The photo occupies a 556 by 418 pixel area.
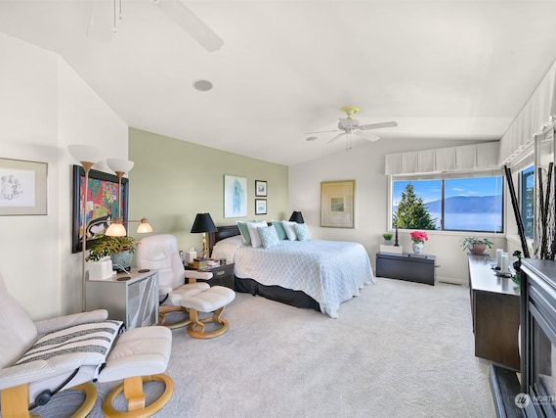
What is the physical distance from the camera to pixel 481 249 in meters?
3.94

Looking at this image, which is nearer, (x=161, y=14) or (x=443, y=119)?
(x=161, y=14)

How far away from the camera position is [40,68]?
2.07 m

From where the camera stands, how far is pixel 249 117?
12.1 feet

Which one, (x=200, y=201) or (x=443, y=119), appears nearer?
(x=443, y=119)

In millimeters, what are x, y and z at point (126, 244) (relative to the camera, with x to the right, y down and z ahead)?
(-1486, 344, 2613)

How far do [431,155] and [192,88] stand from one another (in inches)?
170

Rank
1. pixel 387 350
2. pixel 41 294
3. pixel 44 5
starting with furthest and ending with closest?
1. pixel 387 350
2. pixel 41 294
3. pixel 44 5

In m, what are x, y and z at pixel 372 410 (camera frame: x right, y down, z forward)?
(0.63, 1.34, 1.81)

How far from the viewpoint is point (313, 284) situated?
3476 mm

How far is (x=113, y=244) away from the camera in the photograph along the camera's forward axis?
2.50m

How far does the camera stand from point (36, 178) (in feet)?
6.80

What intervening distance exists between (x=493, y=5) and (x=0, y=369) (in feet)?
11.4

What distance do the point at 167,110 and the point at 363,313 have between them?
349 centimetres

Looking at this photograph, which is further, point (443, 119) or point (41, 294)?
point (443, 119)

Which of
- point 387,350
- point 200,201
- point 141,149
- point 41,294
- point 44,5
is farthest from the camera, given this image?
point 200,201

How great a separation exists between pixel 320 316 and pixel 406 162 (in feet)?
11.4

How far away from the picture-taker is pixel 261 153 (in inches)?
213

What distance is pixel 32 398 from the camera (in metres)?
1.49

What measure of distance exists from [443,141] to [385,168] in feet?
3.49

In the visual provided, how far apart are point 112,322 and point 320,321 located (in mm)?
2161

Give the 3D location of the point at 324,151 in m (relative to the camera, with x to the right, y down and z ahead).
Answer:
(1.03, -1.27, 5.91)

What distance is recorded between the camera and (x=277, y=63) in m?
2.39
